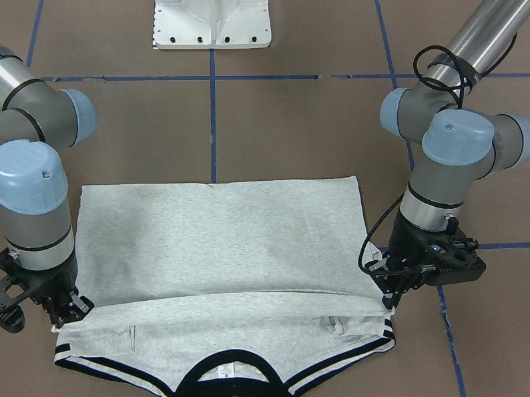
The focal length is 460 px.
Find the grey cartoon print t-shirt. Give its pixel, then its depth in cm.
(181, 282), 80.4 cm
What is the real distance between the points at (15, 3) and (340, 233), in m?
0.901
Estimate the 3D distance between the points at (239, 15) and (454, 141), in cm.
67.0
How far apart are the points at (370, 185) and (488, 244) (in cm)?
24.7
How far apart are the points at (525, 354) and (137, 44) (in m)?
0.970
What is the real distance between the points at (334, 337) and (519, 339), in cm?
32.4
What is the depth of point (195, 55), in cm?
101.9
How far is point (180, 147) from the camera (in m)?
0.922
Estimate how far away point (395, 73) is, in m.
1.023
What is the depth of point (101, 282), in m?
0.784
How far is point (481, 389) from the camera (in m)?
0.757
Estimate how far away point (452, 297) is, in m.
0.820
